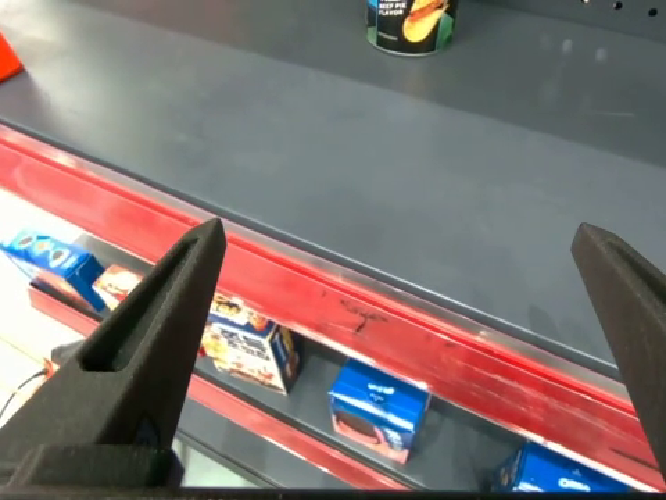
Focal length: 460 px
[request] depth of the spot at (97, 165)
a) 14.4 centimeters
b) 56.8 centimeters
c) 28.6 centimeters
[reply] c) 28.6 centimeters
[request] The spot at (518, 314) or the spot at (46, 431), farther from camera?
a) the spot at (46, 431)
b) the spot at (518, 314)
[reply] b) the spot at (518, 314)
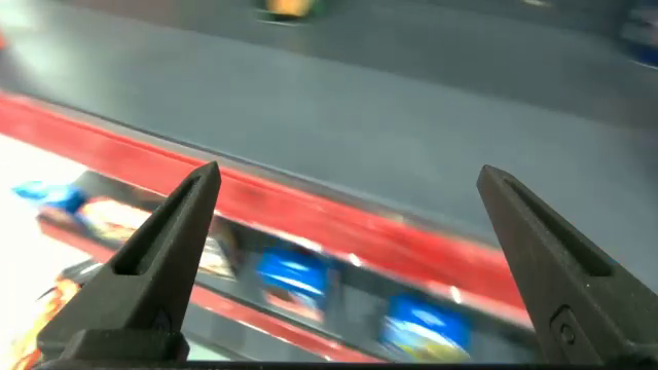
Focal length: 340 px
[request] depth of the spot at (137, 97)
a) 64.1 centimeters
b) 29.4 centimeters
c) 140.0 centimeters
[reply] b) 29.4 centimeters
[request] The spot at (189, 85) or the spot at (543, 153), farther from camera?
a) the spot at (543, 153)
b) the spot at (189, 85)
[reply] b) the spot at (189, 85)
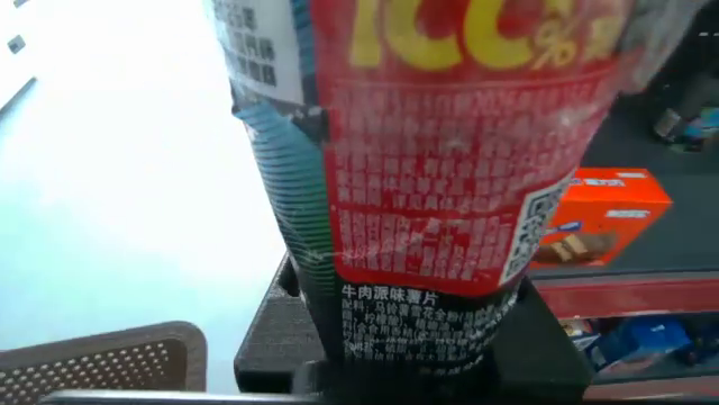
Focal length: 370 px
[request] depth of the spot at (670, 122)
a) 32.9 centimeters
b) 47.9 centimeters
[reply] b) 47.9 centimeters
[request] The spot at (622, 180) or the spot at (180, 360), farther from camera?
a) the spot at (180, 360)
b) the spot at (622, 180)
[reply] a) the spot at (180, 360)
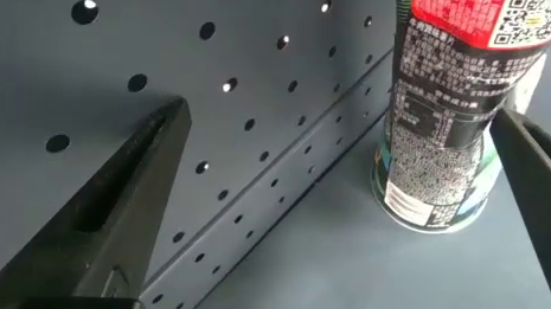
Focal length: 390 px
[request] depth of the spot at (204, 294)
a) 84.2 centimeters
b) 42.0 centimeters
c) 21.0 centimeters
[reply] c) 21.0 centimeters
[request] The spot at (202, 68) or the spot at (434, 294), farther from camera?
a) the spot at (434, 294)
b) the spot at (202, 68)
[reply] a) the spot at (434, 294)
